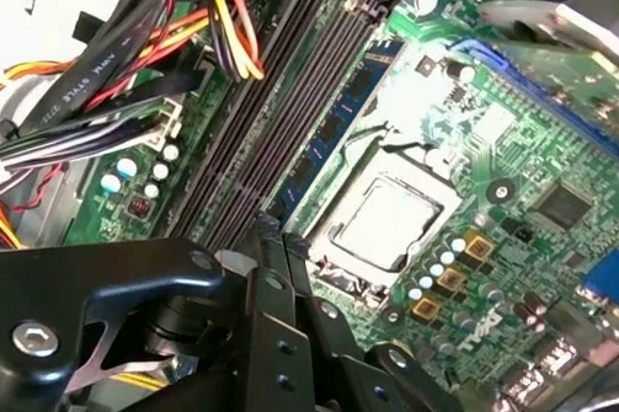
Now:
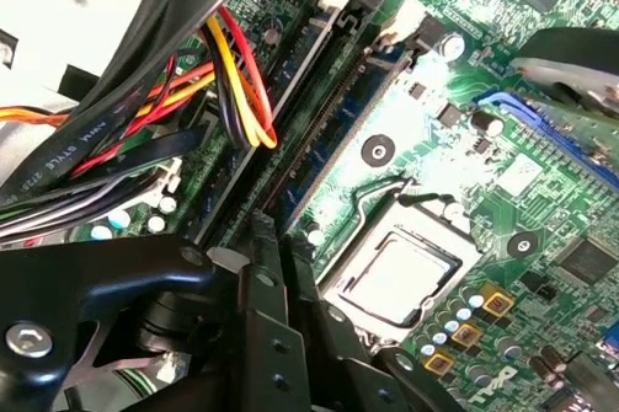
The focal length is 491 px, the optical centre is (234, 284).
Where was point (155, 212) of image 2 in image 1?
[159, 159]
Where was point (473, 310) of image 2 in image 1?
[456, 255]
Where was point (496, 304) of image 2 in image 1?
[478, 248]
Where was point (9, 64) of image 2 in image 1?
[30, 10]
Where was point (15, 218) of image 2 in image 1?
[36, 145]
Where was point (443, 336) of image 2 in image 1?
[429, 280]
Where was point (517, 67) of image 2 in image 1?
[482, 13]
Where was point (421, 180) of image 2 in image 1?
[403, 129]
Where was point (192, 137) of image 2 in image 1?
[191, 79]
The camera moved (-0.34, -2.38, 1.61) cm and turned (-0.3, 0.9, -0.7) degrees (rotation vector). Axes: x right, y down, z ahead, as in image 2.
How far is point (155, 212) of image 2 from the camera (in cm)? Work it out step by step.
Match in image 1: (159, 159)
Lens distortion: small
Corrected for the turn = (159, 159) rotated by (0.3, -0.9, 0.7) degrees = (153, 155)
Shift in y = 155 − 212 = -57 px
Pixels from centre = 155 − 284 = -129 px
Depth = (focal length × move down − pixels from centre × move ahead) / shift = (491 × (-2.38) − (-129) × 1.61) / (-57) = (-1168.58 − (-207.69)) / (-57) = -960.89 / (-57) = 16.9 cm
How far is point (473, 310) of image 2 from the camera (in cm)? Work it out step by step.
Match in image 1: (456, 255)
Lens distortion: small
Corrected for the turn = (456, 255) rotated by (0.3, -0.9, 0.7) degrees = (447, 255)
Shift in y = 255 − 310 = -55 px
Pixels from centre = 255 − 284 = -29 px
Depth = (focal length × move down − pixels from centre × move ahead) / shift = (491 × (-2.38) − (-29) × 1.61) / (-55) = (-1168.58 − (-46.69)) / (-55) = -1121.89 / (-55) = 20.4 cm
